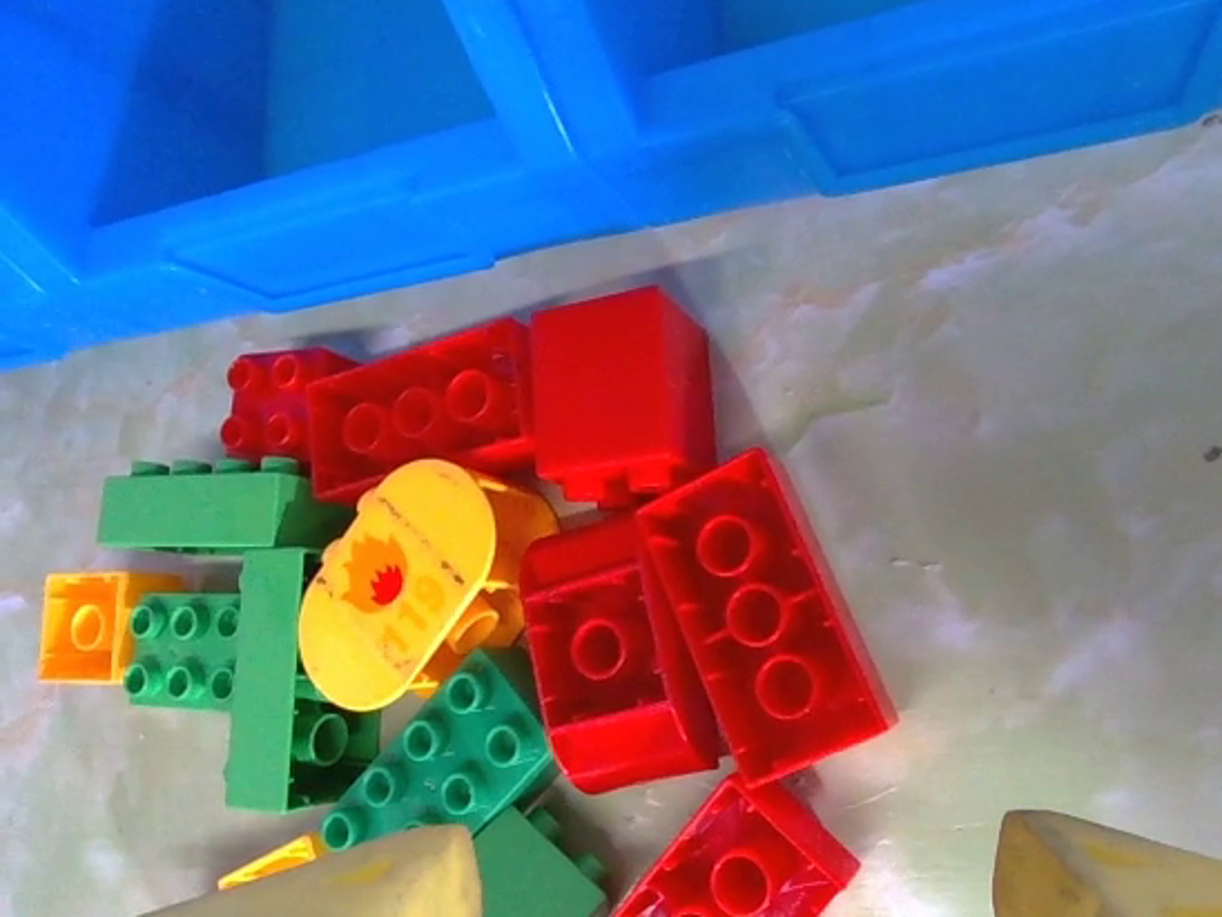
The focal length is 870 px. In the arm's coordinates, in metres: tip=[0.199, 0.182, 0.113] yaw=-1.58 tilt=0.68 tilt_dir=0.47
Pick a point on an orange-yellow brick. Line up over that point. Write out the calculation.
Orange-yellow brick: pixel (85, 641)
Going straight down, the gripper lands at: (904, 754)
Gap right in the image ≈ -0.228 m
Gap up in the image ≈ 0.031 m
Image right, in the arm's axes = (cos(yaw), sin(yaw)) = (cos(-1.58), sin(-1.58)) = (-0.009, -1.000)
Image up, in the arm's axes = (-sin(yaw), cos(yaw)) = (1.000, -0.009)
Move = gap right × image right + gap up × image up = -0.228 × (-0.009, -1.000) + 0.031 × (1.000, -0.009) = (0.033, 0.228) m
Target = tip + move = (0.199, 0.182) + (0.033, 0.228) = (0.232, 0.410) m
Distance to move = √(0.033² + 0.228²) = 0.230 m
Lined up before the move (within 0.02 m)? 0.230 ≥ 0.02, so no
